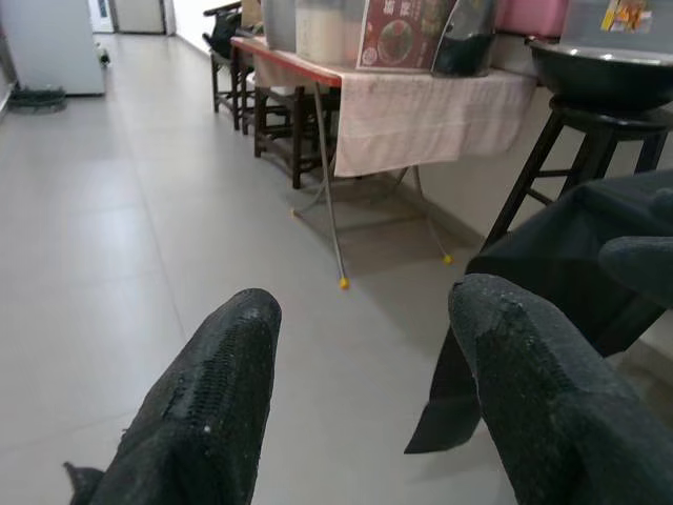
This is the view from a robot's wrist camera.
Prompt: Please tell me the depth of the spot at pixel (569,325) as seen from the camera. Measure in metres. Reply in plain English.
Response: The camera is 0.072 m from the spot at pixel (569,325).

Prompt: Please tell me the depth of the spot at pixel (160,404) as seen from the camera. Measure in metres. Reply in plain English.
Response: The camera is 0.063 m from the spot at pixel (160,404).

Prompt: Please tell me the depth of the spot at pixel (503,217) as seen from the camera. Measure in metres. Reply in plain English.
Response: The camera is 1.163 m from the spot at pixel (503,217).

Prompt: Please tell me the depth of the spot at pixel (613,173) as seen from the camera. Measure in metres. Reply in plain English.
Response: The camera is 1.078 m from the spot at pixel (613,173).

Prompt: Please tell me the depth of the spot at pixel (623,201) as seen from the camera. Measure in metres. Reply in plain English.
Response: The camera is 0.409 m from the spot at pixel (623,201).

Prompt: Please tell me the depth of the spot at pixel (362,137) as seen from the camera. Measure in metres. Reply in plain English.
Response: The camera is 0.929 m from the spot at pixel (362,137).

